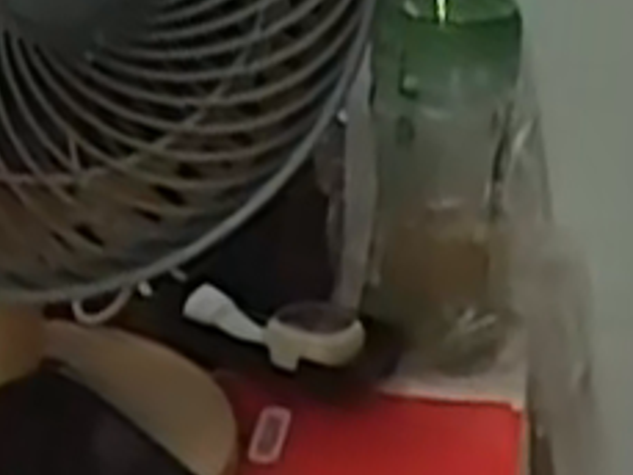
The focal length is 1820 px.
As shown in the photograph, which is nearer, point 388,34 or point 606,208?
point 388,34

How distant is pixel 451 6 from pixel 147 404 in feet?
0.679

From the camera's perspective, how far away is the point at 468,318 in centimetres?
79.0

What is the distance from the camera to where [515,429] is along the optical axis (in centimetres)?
77.8

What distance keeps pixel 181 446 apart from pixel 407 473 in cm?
9.3

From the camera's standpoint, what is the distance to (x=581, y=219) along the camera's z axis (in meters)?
0.857

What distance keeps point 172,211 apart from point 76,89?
56 mm

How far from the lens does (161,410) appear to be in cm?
71.8

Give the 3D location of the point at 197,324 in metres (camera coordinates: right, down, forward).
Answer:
(-0.051, 0.038, 0.792)

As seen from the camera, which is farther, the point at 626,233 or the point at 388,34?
the point at 626,233

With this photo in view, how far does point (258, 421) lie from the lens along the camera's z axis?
75.4cm

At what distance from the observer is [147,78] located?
0.577m

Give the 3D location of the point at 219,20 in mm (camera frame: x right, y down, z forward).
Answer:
(-31, -70, 586)

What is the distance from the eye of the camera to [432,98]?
0.743 metres

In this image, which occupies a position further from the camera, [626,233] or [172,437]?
[626,233]

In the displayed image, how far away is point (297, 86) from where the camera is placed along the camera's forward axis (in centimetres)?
61.5

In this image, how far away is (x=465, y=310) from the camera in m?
0.789

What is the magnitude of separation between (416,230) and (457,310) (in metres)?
0.046

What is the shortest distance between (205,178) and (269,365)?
17.9 cm

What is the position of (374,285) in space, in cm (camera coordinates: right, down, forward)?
(2.5, 2.1, 78.6)

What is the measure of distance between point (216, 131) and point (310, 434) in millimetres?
198
